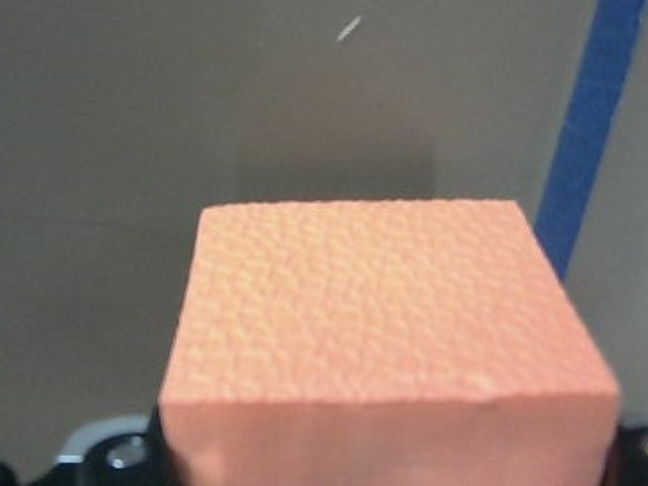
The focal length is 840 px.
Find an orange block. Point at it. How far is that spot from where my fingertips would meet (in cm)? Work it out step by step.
Where the fingertips would meet: at (369, 371), depth ≈ 15.9 cm
Orange block: at (391, 395), depth ≈ 11.4 cm
Ahead = object depth − fingertip depth = 11.4 − 15.9 = -4.5 cm
Right of the fingertips ≈ 0.0 cm
Down from the fingertips ≈ -0.8 cm
Straight-line distance = √(ahead² + right² + down²) = √((-4.5)² + 0.0² + (-0.8)²) = 4.6 cm
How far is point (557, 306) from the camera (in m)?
0.133
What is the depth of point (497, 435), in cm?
11.6
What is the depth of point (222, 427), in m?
0.114
